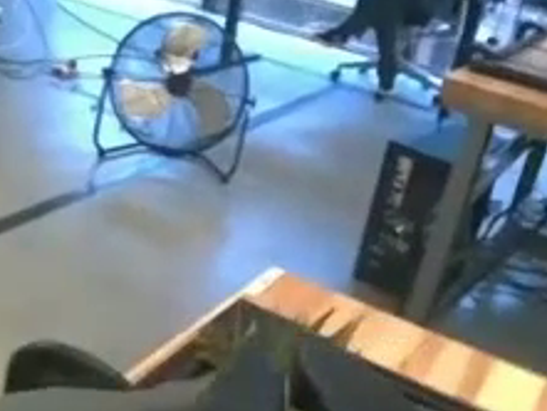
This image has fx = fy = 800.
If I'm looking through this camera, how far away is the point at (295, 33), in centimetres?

450.0 centimetres

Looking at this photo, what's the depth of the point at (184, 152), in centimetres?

316.0 centimetres

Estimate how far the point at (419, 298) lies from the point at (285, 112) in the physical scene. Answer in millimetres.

2238 millimetres

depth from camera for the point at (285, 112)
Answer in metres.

3.991 metres

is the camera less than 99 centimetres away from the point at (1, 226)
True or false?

false

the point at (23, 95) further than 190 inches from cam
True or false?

false

